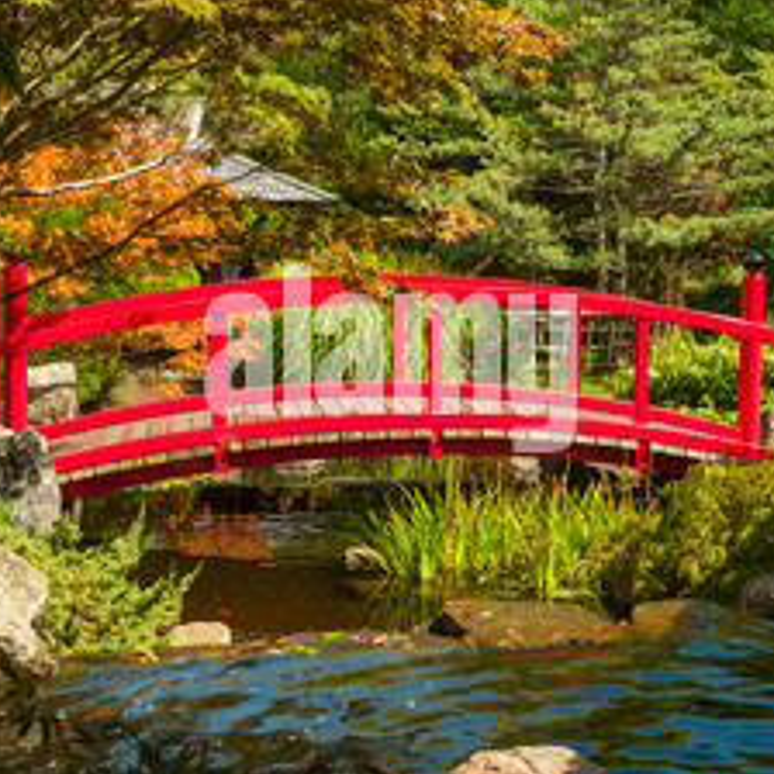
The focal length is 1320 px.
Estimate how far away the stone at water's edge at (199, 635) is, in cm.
676.0
